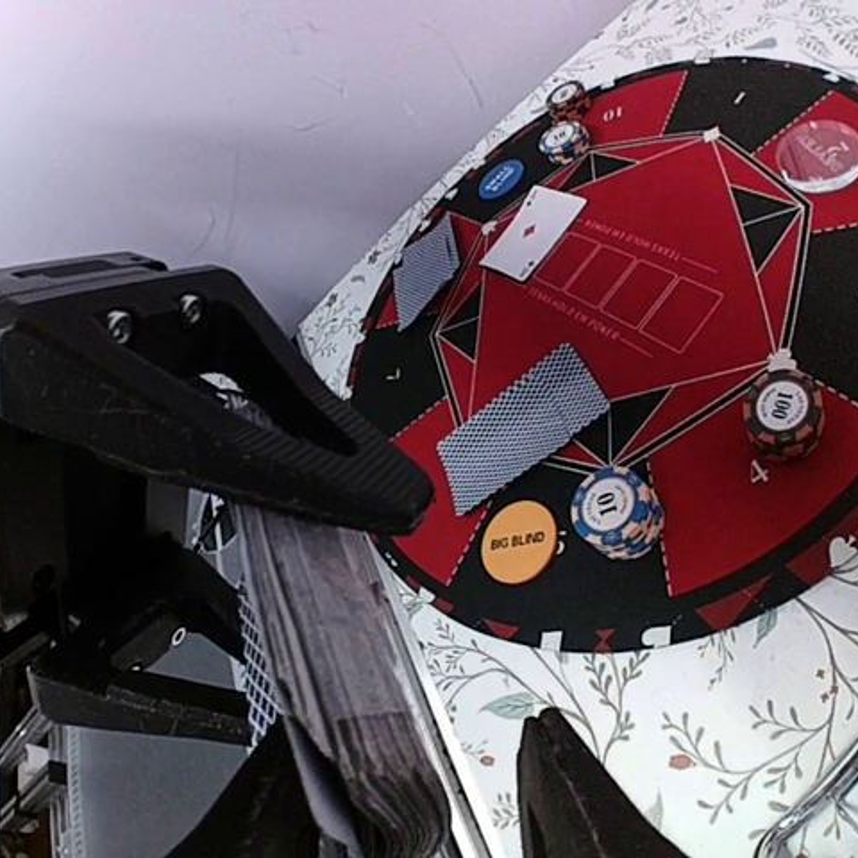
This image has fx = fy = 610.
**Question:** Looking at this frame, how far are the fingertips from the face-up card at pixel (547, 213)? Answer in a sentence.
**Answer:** Distance is 43.3 centimeters.

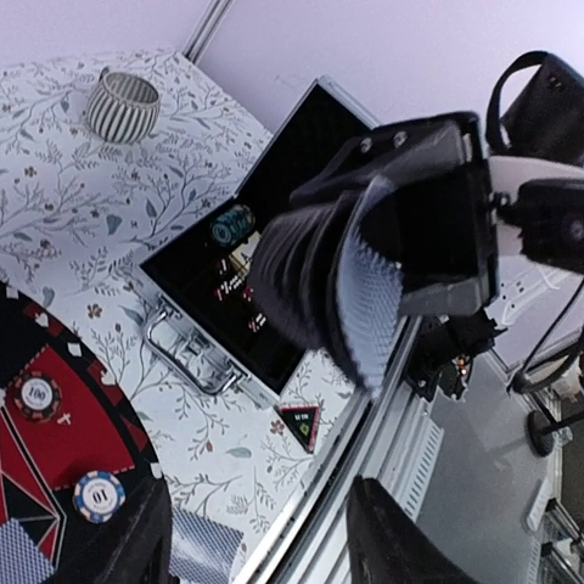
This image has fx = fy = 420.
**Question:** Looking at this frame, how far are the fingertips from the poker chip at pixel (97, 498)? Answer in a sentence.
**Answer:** Distance is 24.3 centimeters.

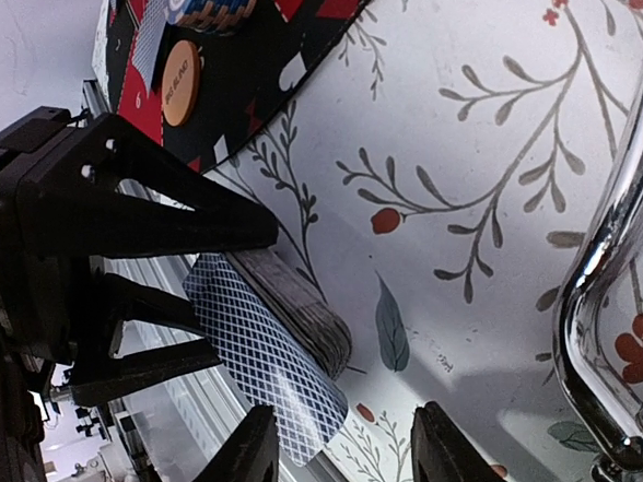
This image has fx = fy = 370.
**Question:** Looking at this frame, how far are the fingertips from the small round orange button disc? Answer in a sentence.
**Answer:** Distance is 18.2 centimeters.

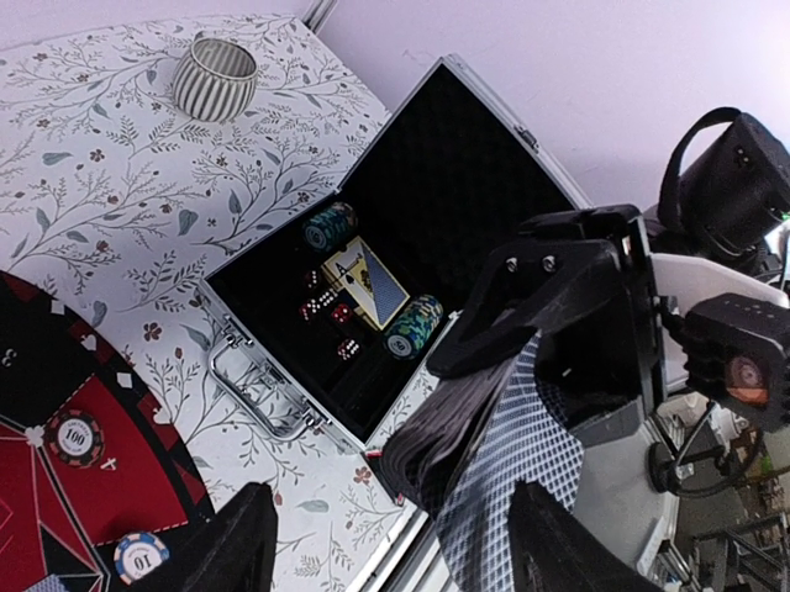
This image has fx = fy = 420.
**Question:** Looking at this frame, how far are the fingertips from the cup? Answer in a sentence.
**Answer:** Distance is 44.9 centimeters.

